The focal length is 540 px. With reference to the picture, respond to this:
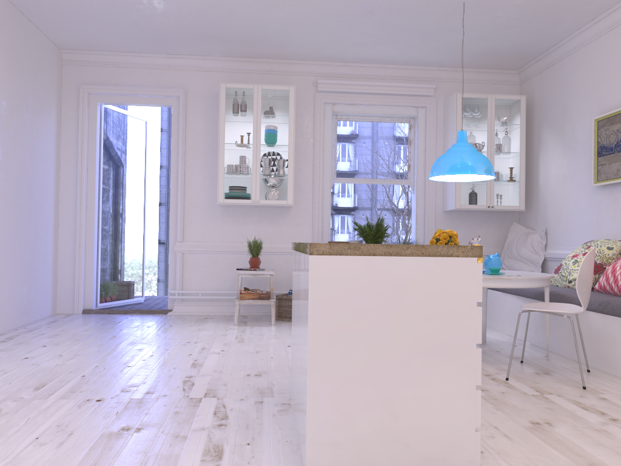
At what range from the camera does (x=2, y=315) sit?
474cm

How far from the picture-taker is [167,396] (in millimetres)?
2900

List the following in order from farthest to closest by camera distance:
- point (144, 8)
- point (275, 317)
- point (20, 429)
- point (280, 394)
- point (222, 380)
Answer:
point (275, 317) > point (144, 8) > point (222, 380) > point (280, 394) > point (20, 429)

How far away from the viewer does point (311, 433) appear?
1.95 m

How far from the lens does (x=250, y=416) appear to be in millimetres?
2592

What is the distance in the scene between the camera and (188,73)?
6148mm

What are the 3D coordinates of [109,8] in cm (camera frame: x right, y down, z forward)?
(-182, -204, 487)

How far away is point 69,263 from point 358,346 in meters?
4.95

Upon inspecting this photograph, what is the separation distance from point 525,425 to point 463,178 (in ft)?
9.01

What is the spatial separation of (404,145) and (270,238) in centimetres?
198

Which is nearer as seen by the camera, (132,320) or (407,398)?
(407,398)

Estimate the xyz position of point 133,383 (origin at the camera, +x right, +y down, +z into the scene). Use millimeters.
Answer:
(-1038, 881, 3157)

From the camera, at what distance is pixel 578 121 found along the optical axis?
5279 mm

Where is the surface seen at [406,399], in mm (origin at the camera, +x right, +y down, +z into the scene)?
(354, 614, 1982)

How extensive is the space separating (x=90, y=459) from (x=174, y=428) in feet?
1.37

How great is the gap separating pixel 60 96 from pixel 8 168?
1.54 m

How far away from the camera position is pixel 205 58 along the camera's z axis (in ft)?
20.0

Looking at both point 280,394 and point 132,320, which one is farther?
point 132,320

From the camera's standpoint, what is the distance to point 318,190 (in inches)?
246

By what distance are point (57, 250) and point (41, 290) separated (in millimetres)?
583

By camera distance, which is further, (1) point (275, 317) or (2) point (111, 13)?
(1) point (275, 317)

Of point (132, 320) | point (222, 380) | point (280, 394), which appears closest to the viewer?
point (280, 394)

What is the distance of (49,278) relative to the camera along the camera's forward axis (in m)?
5.77
